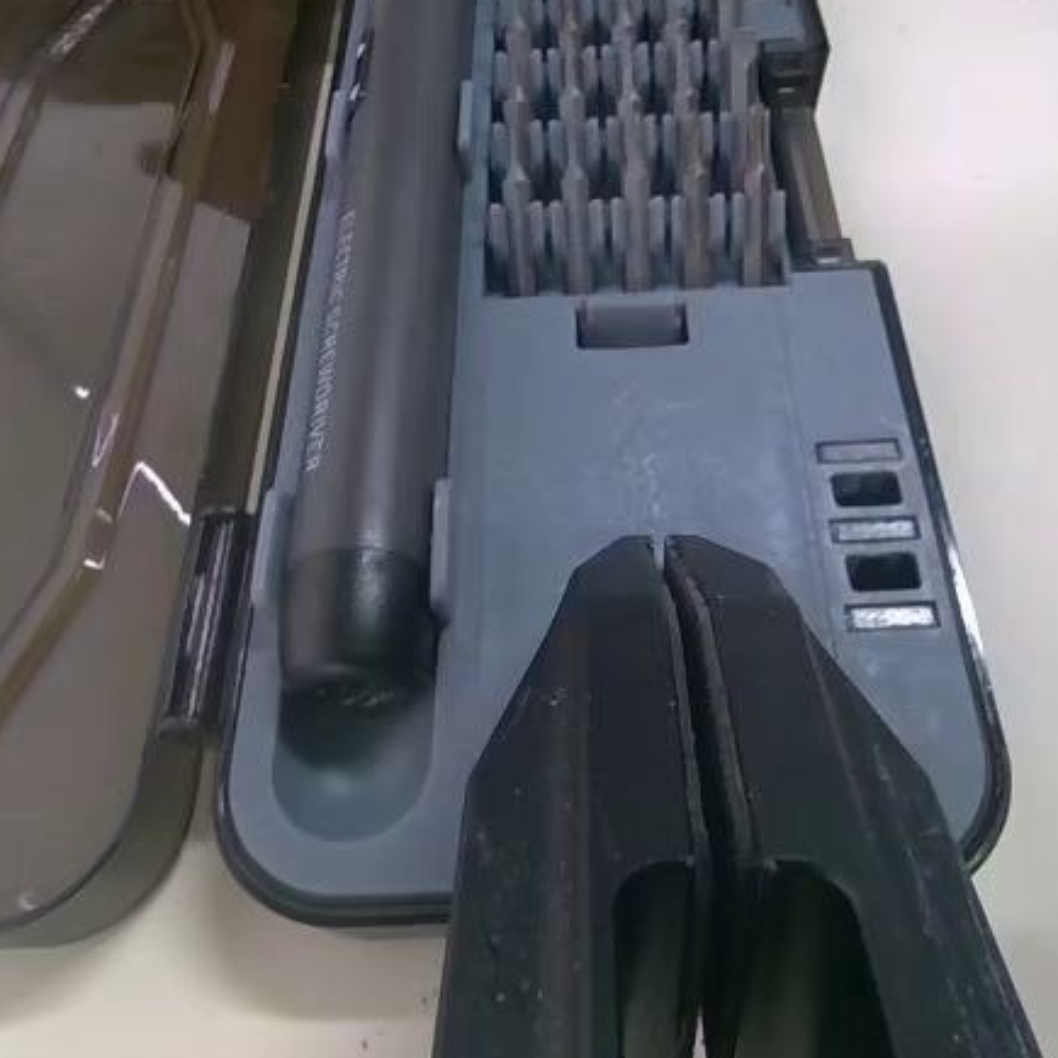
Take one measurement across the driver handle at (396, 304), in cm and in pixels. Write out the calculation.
Real size: about 1.6 cm
Edges: (328, 300), (457, 308)
Size in the image = sqrt((457 - 328)^2 + (308 - 300)^2) = 129 px
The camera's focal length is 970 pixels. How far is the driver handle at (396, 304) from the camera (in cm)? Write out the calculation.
Distance = focal length * real size / size in the image = 970 * 1.6 / 129 = 12.0 cm
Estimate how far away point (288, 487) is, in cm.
11.4
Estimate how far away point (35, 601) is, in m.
0.126
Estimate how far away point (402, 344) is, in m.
0.117
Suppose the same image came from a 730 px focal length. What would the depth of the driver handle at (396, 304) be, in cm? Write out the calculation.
Distance = focal length * real size / size in the image = 730 * 1.6 / 129 = 9.1 cm
